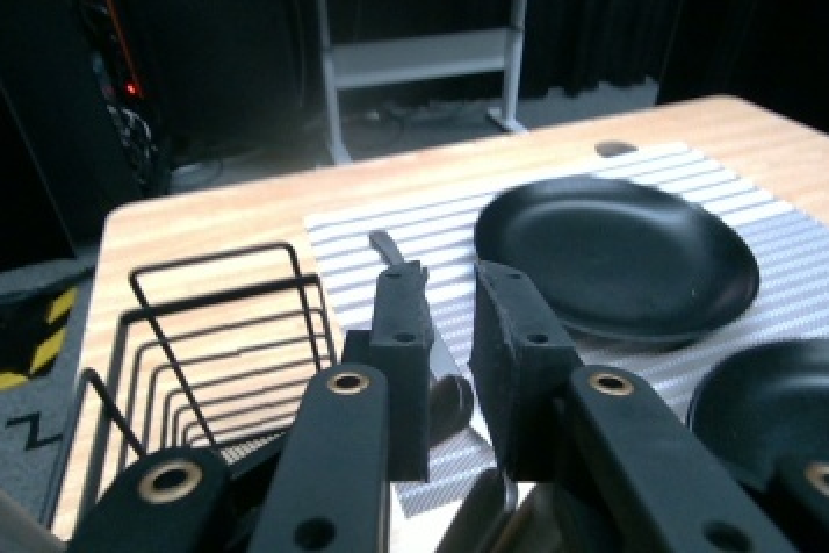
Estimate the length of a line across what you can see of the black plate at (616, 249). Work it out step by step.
True span ≈ 20.8 cm
Opposite edges: (476, 223), (757, 294)
Span in the image = √((757 - 476)² + (294 - 223)²) = 290 px
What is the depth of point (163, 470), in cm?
5.6
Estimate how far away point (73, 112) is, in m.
1.225
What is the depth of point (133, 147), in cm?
153.4
